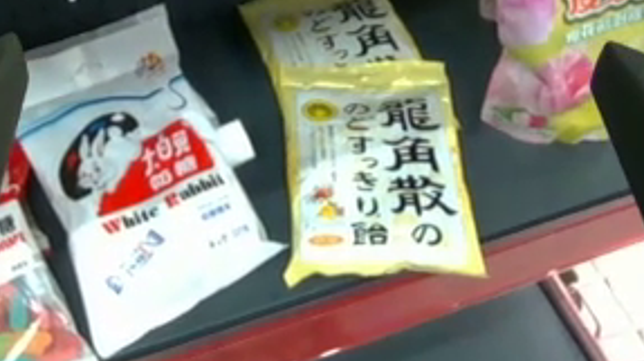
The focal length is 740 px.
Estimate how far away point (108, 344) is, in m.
0.46
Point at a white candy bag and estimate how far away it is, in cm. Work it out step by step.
Pixel: (117, 133)
Edge pixels: (62, 43), (192, 306)
Apparent size = sqrt((192 - 62)^2 + (306 - 43)^2) = 293 px
Actual size ≈ 21.3 cm
Distance = focal length * actual size / apparent size = 740 * 21.3 / 293 = 53.8 cm
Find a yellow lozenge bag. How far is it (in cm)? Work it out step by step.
Pixel: (382, 218)
Edge pixels: (288, 176), (461, 166)
Apparent size = sqrt((461 - 288)^2 + (176 - 166)^2) = 173 px
Actual size ≈ 12.3 cm
Distance = focal length * actual size / apparent size = 740 * 12.3 / 173 = 52.6 cm
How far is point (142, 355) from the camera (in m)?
0.46
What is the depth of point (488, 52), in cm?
63.7
